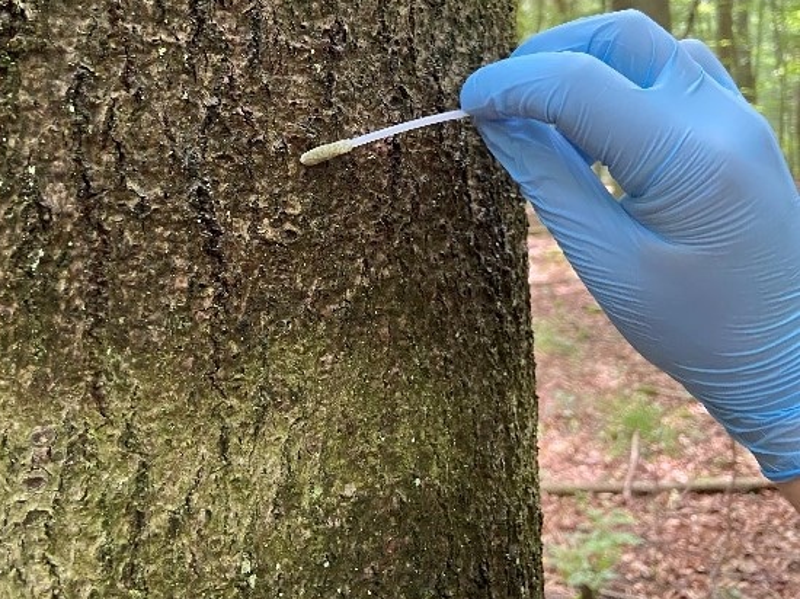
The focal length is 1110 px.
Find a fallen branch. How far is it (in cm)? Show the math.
Pixel: (664, 486)
Opposite edges: (541, 486), (774, 486)
Size in pixels = 774 - 541 = 233 px
Actual size ≈ 86.1 cm
Distance from the camera = focal length × actual size / size in pixels = 1110 × 86.1 / 233 = 410.2 cm
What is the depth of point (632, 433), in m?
4.653
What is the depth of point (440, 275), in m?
1.628
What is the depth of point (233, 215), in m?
1.522
